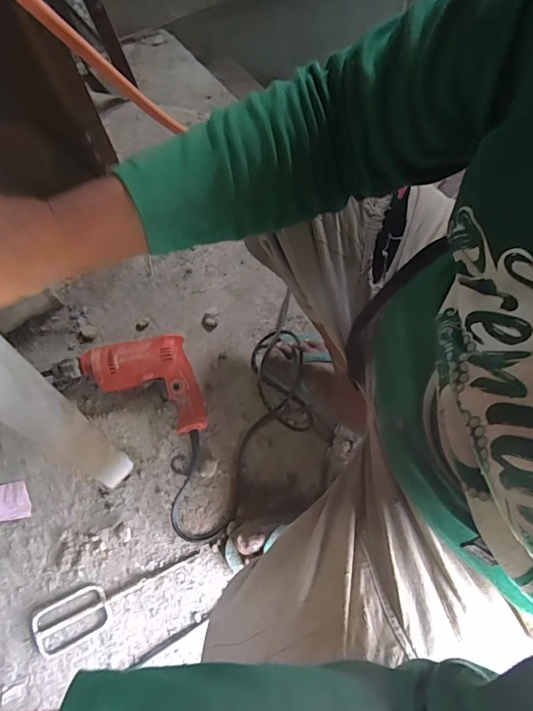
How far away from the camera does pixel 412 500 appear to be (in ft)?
1.14

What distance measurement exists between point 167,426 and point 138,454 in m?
0.06

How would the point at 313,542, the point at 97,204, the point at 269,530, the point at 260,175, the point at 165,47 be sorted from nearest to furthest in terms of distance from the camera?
the point at 97,204 → the point at 260,175 → the point at 313,542 → the point at 269,530 → the point at 165,47

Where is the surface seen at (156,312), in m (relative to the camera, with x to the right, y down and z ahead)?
(-0.203, -0.080, 0.819)

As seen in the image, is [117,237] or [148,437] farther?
[148,437]

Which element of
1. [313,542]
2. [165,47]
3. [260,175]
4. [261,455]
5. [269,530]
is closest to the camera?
[260,175]

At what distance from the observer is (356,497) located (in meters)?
0.39

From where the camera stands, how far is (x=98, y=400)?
738 millimetres

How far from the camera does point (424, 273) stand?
37.1cm

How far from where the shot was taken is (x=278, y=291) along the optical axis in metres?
0.84

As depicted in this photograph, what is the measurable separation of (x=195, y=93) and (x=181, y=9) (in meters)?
0.34

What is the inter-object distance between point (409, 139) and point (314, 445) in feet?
1.73

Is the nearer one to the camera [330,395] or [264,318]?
[330,395]

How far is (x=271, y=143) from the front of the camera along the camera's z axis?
0.30m

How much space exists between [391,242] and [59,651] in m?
0.68

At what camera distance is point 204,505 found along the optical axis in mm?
689

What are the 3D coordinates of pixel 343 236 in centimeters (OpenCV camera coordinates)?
(8.2, -12.7, 47.2)

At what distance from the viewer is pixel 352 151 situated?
32.4 centimetres

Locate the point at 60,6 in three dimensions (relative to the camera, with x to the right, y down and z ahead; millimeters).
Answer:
(-525, -889, 1129)

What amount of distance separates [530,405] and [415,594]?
7.28 inches

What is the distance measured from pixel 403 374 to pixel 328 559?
0.505 ft

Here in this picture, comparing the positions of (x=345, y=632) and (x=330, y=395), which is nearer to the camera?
(x=345, y=632)

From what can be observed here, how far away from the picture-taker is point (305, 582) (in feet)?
1.06
